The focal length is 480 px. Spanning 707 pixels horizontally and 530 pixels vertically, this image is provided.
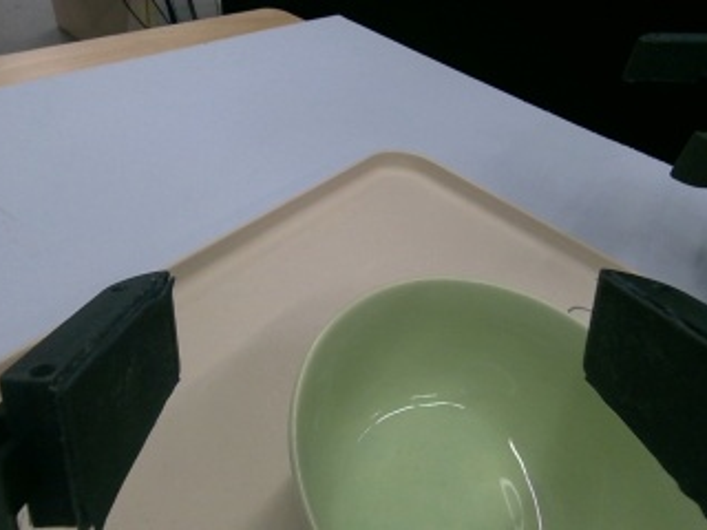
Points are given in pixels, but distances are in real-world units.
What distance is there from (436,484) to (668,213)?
311 millimetres

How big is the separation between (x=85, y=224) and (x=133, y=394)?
0.20 meters

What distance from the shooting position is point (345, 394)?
172 mm

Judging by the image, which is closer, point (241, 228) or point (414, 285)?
point (414, 285)

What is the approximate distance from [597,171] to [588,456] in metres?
0.30

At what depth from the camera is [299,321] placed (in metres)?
0.23

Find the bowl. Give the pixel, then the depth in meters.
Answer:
(458,440), 0.195 meters

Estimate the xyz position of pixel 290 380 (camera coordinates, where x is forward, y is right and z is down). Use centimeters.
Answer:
(20.4, -2.7, 5.0)

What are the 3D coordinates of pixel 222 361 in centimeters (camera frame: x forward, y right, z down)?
(20.3, -5.7, 4.1)

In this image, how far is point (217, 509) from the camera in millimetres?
161

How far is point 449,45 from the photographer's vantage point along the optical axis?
2.713 feet

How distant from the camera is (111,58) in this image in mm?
411

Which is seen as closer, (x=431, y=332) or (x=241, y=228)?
(x=431, y=332)

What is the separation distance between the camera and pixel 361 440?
18.8 cm

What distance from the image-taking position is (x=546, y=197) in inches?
14.14

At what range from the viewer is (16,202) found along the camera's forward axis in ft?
0.81

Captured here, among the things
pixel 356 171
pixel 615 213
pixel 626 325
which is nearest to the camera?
pixel 626 325
